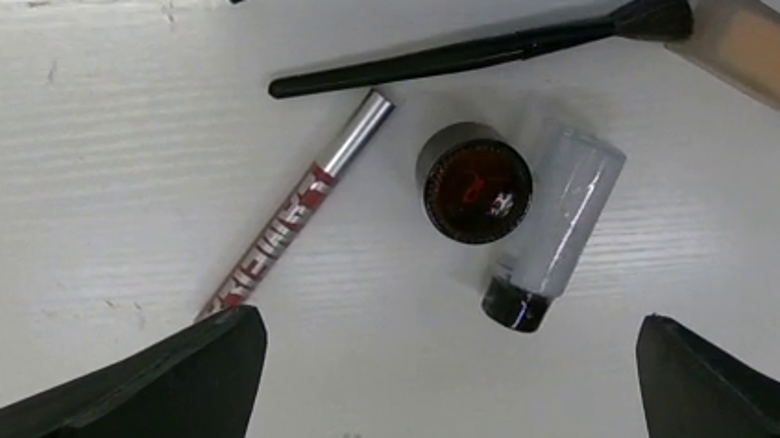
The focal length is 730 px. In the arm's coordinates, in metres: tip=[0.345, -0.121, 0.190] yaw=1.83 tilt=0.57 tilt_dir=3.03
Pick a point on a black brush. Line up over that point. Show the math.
Black brush: pixel (662, 15)
Going straight down, the gripper lands at: (371, 142)
Error right in the image: about 0.119 m
Error up in the image: about 0.052 m
Image right, in the arm's axes = (cos(yaw), sin(yaw)) = (cos(1.83), sin(1.83)) = (-0.256, 0.967)
Image up, in the arm's axes = (-sin(yaw), cos(yaw)) = (-0.967, -0.256)
Move = error right * image right + error up * image up = 0.119 * (-0.256, 0.967) + 0.052 * (-0.967, -0.256) = (-0.081, 0.102) m
Target = tip + move = (0.345, -0.121) + (-0.081, 0.102) = (0.264, -0.019) m
Distance to move = sqrt((-0.081)^2 + 0.102^2) = 0.130 m
Lined up already (within 0.02 m)? 0.130 >= 0.02, so no
